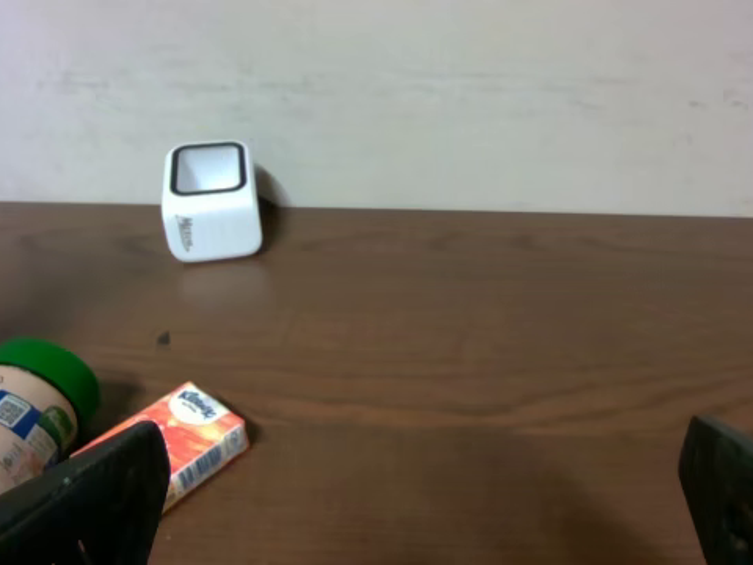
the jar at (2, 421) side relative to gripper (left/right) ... left
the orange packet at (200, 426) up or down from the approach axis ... down
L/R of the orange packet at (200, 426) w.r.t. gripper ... left
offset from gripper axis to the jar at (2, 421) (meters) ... left 0.199 / down 0.090
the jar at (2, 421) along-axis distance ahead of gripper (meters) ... 0.117
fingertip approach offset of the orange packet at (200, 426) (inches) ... 5.9
